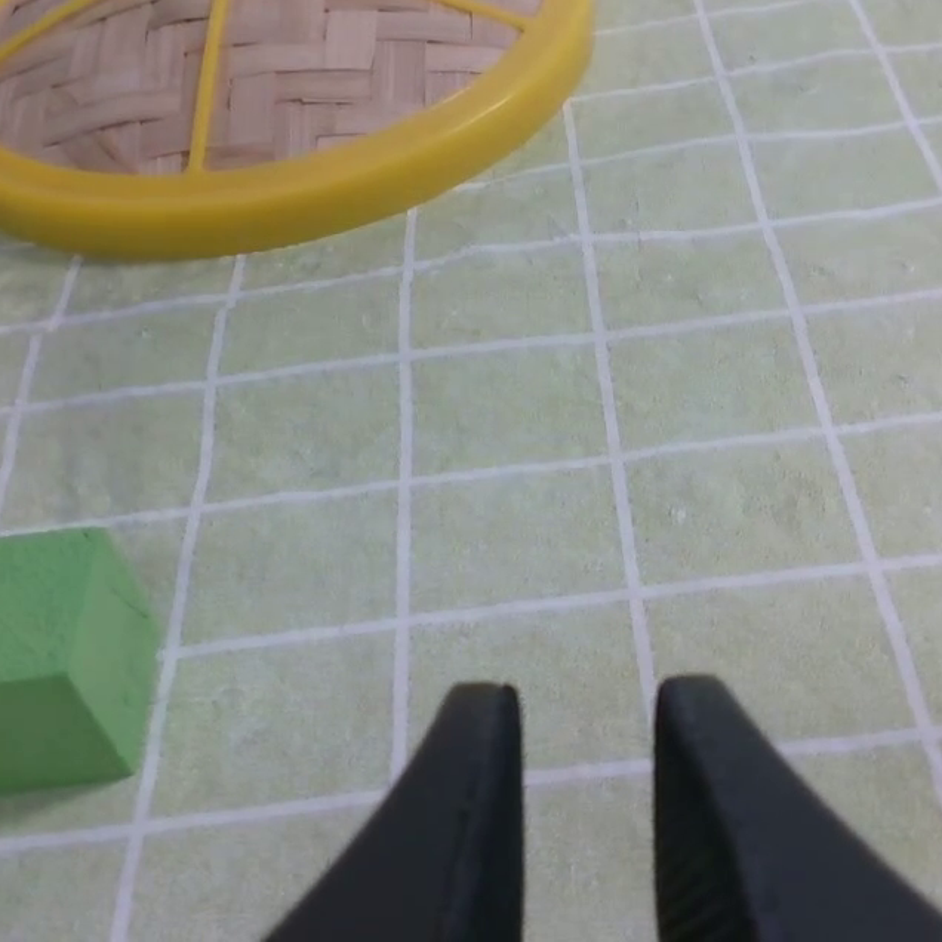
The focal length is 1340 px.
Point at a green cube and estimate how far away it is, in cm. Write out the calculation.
Pixel: (25, 656)
Endpoints: (7, 537), (34, 791)
Span in the image = sqrt((34 - 7)^2 + (791 - 537)^2) = 255 px
True span: about 4.9 cm
Depth = focal length * true span / span in the image = 1340 * 4.9 / 255 = 25.7 cm
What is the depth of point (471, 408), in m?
0.322
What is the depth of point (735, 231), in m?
0.359
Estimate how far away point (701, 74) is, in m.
0.420
